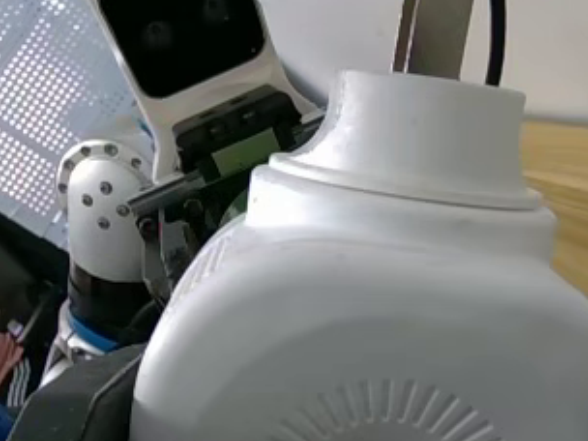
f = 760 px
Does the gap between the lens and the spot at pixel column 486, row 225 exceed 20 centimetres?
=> nope
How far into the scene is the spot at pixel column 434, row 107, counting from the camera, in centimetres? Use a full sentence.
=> In this image, the depth of the spot at pixel column 434, row 107 is roughly 8.1 centimetres.
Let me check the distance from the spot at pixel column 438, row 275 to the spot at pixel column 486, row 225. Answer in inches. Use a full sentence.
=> A straight line from the spot at pixel column 438, row 275 to the spot at pixel column 486, row 225 would be 0.3 inches long.
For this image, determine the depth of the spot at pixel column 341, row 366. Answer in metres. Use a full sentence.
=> The spot at pixel column 341, row 366 lies at roughly 0.076 metres from the camera.
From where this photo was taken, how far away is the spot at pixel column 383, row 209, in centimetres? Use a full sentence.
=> From where the picture was taken, the spot at pixel column 383, row 209 is about 8.0 centimetres away.
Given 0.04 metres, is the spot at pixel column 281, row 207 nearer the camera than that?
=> nope
